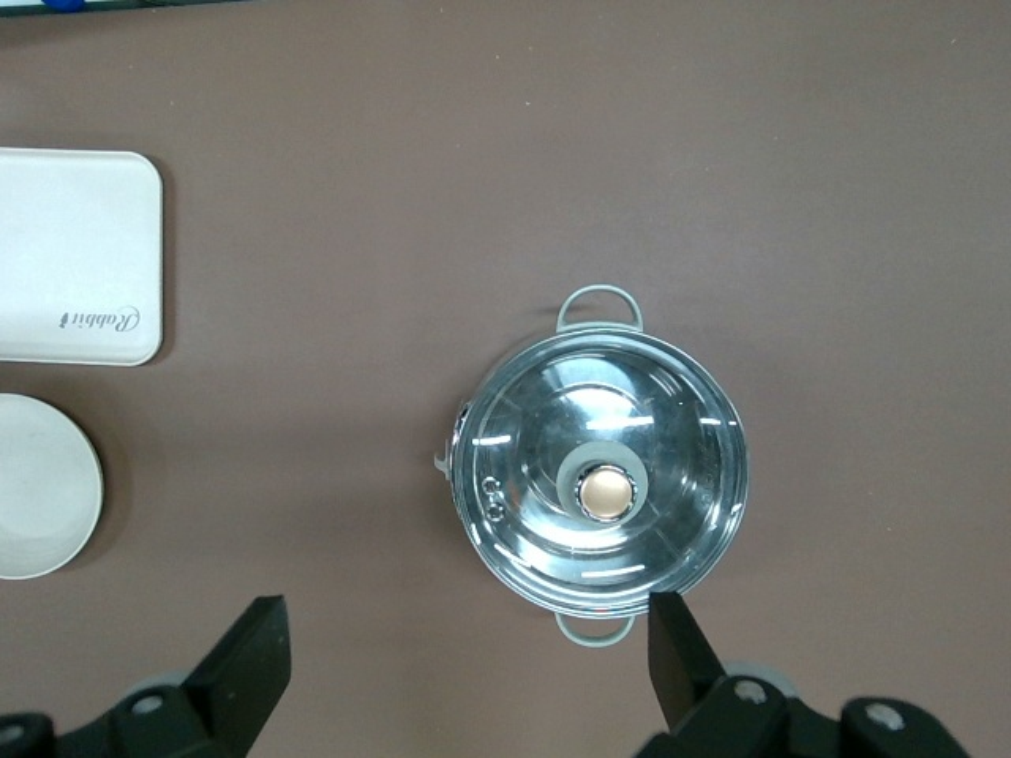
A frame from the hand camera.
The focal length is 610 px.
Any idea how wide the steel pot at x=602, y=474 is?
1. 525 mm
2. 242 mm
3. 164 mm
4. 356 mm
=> 2.
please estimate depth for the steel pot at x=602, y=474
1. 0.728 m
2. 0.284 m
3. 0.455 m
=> 3.
